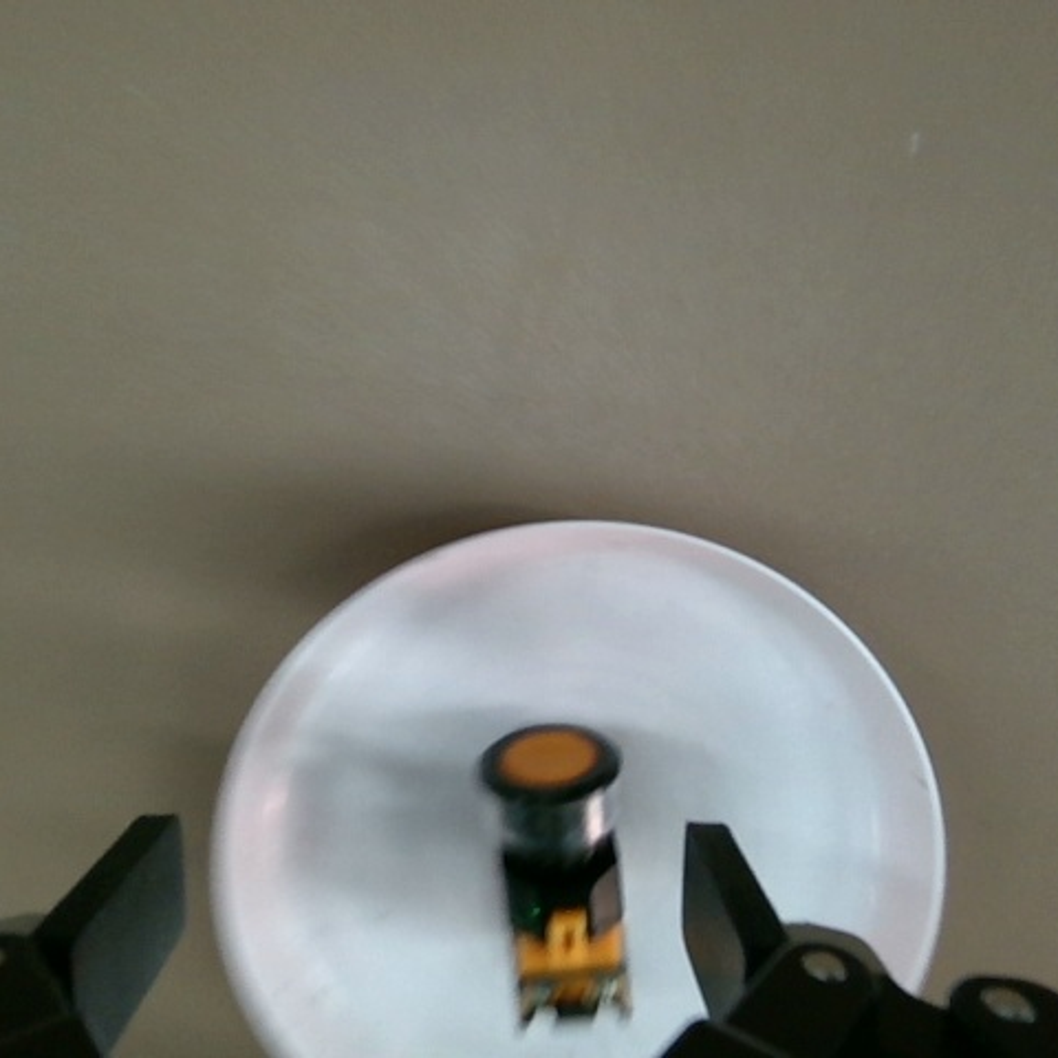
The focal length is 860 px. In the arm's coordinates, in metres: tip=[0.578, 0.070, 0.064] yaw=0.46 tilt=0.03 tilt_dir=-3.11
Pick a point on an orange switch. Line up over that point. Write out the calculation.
Orange switch: pixel (556, 849)
Going straight down, the gripper lands at: (460, 732)
Offset right in the picture ~ 0.023 m
Offset up in the picture ~ -0.016 m
Picture right, in the arm's axes = (cos(yaw), sin(yaw)) = (cos(0.46), sin(0.46)) = (0.896, 0.444)
Picture up, in the arm's axes = (-sin(yaw), cos(yaw)) = (-0.444, 0.896)
Move = offset right * picture right + offset up * picture up = 0.023 * (0.896, 0.444) + (-0.016) * (-0.444, 0.896) = (0.028, -0.004) m
Goal = tip + move = (0.578, 0.070) + (0.028, -0.004) = (0.606, 0.066) m
Distance to move = sqrt(0.028**2 + (-0.004)**2) = 0.028 m
Lined up before the move (within 0.02 m)? 0.028 >= 0.02, so no
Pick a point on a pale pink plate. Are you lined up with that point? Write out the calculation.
Pale pink plate: pixel (757, 662)
Going straight down, the gripper lands at: (460, 732)
Offset right in the picture ~ 0.077 m
Offset up in the picture ~ 0.020 m
Picture right, in the arm's axes = (cos(yaw), sin(yaw)) = (cos(0.46), sin(0.46)) = (0.896, 0.444)
Picture up, in the arm's axes = (-sin(yaw), cos(yaw)) = (-0.444, 0.896)
Move = offset right * picture right + offset up * picture up = 0.077 * (0.896, 0.444) + 0.020 * (-0.444, 0.896) = (0.060, 0.052) m
Goal = tip + move = (0.578, 0.070) + (0.060, 0.052) = (0.638, 0.122) m
Distance to move = sqrt(0.060**2 + 0.052**2) = 0.079 m
Lined up (within 0.02 m)? 0.079 >= 0.02, so no
